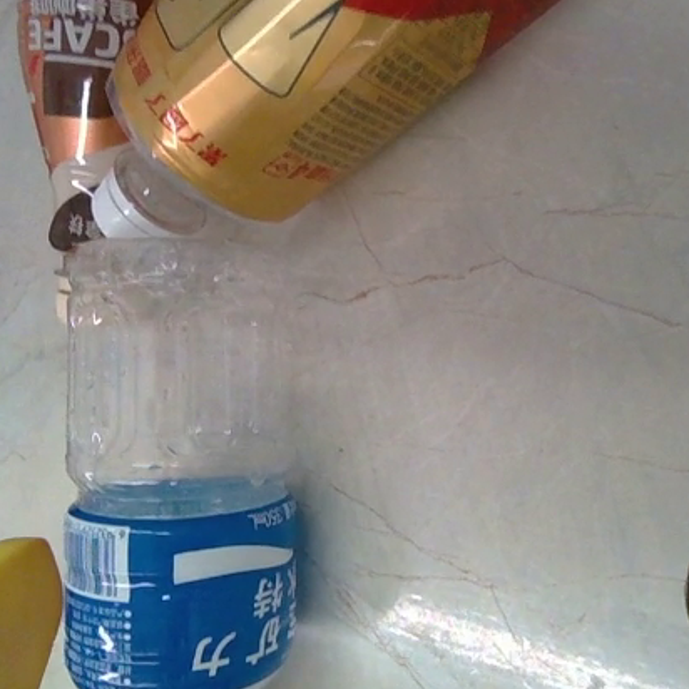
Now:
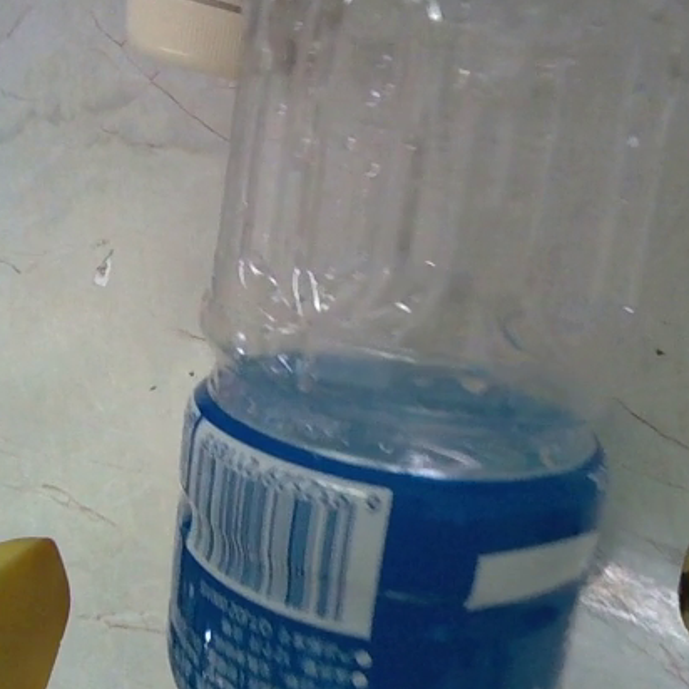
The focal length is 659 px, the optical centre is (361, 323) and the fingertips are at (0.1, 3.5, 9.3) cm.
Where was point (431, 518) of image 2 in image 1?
[149, 538]
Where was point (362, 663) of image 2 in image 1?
[127, 616]
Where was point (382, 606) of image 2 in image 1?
[132, 585]
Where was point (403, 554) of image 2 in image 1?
[138, 557]
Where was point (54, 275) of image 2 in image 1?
[44, 458]
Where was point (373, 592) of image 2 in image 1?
[127, 578]
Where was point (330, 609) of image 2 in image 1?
[112, 591]
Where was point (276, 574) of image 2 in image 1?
[89, 578]
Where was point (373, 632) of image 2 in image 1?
[131, 599]
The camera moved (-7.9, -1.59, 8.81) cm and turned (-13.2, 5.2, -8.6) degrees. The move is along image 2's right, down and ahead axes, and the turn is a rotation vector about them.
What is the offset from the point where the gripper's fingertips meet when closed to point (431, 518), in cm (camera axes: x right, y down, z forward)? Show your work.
Match in image 1: (149, 538)
Lens distortion: small
Corrected for the turn = (149, 538) rotated by (13.2, -5.2, 8.6) degrees = (73, 346)
Shift in x = 73 - 431 = -358 px
Pixels from centre = 73 - 361 = -288 px
Depth = (focal length * move right - pixels from centre * move ahead) / shift = (659 * (-7.9) - (-288) * 8.81) / (-358) = (-5206.1 - (-2537.28)) / (-358) = -2668.82 / (-358) = 7.5 cm
Right of the camera = (x - centre x) * depth / focal length = (431 - 361) * 7.5 / 659 = 0.8 cm
Down from the camera = (y - centre y) * depth / focal length = (518 - 323) * 7.5 / 659 = 2.2 cm
Offset = (right, down, depth) - fingertips = (0.8, 2.2, 7.5) - (0.1, 3.5, 9.3) = (0.7, -1.3, -1.8) cm
Is that point where the fingertips would close? no
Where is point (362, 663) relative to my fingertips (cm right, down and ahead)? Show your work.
Match in image 1: (127, 616)
Lens distortion: small
Corrected for the turn = (127, 616) rotated by (13.2, -5.2, 8.6) degrees = (46, 416)
Shift in x = 46 - 362 = -316 px
Pixels from centre = 46 - 361 = -315 px
Depth = (focal length * move right - pixels from centre * move ahead) / shift = (659 * (-7.9) - (-315) * 8.81) / (-316) = (-5206.1 - (-2775.15)) / (-316) = -2430.95 / (-316) = 7.7 cm
Right of the camera = (x - centre x) * depth / focal length = (362 - 361) * 7.7 / 659 = 0.0 cm
Down from the camera = (y - centre y) * depth / focal length = (663 - 323) * 7.7 / 659 = 4.0 cm
Offset = (right, down, depth) - fingertips = (0.0, 4.0, 7.7) - (0.1, 3.5, 9.3) = (-0.1, 0.5, -1.6) cm
Is that point where the fingertips would close? yes
